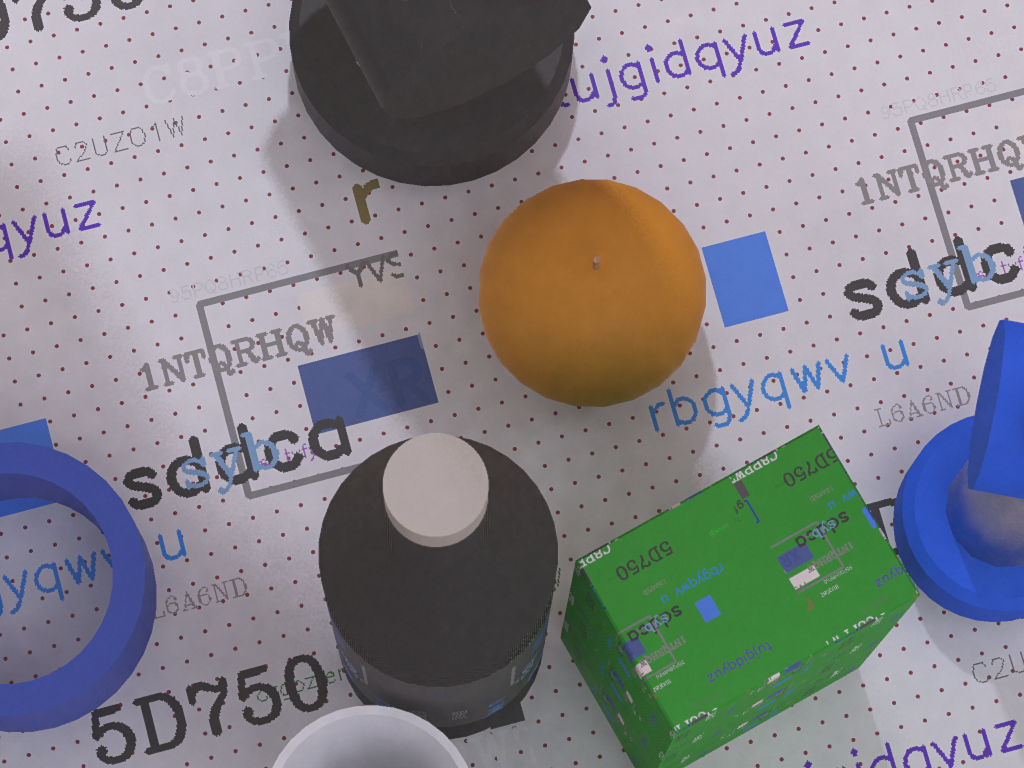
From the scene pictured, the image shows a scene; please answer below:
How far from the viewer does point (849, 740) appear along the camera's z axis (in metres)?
1.26

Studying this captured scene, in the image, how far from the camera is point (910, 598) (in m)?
1.09

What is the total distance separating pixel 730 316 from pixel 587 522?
0.315 feet

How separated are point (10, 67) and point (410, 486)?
405 mm

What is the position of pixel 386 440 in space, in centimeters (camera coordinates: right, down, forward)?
(-4.7, 2.1, 128.0)

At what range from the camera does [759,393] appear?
1286 millimetres

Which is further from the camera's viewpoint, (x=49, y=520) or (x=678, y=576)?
(x=49, y=520)

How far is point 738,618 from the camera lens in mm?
1091

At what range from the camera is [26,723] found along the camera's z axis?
4.036ft

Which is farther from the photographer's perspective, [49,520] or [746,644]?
[49,520]

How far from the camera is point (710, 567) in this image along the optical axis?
3.589 ft

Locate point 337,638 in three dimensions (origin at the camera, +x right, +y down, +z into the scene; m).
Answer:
(-0.059, 0.086, 1.153)

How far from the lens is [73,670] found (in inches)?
47.68

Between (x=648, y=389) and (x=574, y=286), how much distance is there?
0.182 ft

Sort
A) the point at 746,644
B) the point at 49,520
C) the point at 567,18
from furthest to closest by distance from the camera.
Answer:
1. the point at 49,520
2. the point at 567,18
3. the point at 746,644

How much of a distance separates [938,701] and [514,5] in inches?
12.21

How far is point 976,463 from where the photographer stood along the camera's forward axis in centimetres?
108.8

